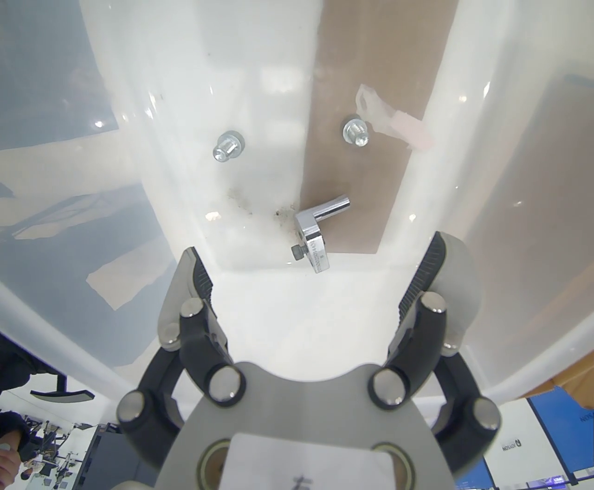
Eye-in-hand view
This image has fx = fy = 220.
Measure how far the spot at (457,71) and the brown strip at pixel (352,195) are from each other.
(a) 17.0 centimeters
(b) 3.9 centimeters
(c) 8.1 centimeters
c
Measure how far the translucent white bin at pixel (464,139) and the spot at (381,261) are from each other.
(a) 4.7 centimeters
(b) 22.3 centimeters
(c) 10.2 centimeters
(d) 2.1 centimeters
c
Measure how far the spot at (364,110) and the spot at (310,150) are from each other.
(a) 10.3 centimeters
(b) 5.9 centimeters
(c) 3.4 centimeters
c
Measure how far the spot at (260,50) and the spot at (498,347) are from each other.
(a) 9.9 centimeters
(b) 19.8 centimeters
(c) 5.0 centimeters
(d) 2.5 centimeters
b
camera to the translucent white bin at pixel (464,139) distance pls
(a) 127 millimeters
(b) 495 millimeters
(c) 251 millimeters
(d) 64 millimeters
a
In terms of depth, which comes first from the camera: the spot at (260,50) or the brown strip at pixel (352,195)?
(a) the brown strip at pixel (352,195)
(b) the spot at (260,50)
b
